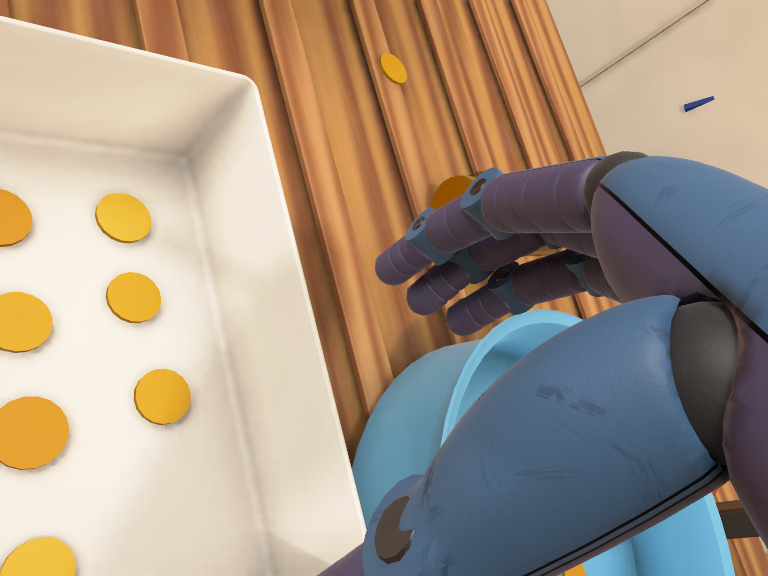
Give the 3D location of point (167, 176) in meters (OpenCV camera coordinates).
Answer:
(-0.154, -0.079, 0.439)

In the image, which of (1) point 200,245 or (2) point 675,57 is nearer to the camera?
(1) point 200,245

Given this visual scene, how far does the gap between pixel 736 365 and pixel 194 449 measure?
13.99 inches

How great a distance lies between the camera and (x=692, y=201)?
0.099m

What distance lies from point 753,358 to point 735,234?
22mm

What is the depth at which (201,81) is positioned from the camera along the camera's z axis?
1.271ft

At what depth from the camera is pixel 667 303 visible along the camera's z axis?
0.086 m

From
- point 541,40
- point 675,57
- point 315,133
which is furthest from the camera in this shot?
point 675,57

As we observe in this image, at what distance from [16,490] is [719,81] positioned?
127.1cm

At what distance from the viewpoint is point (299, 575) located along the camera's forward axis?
36.5cm

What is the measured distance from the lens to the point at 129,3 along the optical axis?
1.629 feet

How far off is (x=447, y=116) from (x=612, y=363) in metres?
0.698

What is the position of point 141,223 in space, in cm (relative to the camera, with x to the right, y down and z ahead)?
(-16.0, -4.3, 40.9)

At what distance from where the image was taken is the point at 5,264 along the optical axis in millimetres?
349

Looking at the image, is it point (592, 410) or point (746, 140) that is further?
point (746, 140)

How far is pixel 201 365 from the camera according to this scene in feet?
1.324

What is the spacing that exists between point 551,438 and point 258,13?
0.598 m

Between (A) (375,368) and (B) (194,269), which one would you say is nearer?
(B) (194,269)

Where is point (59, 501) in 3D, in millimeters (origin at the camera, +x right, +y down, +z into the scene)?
(-170, 112, 324)

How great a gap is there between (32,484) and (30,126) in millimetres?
210

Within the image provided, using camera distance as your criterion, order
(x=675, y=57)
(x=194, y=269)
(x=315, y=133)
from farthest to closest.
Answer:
(x=675, y=57) → (x=315, y=133) → (x=194, y=269)

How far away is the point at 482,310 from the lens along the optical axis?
224 mm

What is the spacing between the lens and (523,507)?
8.8cm
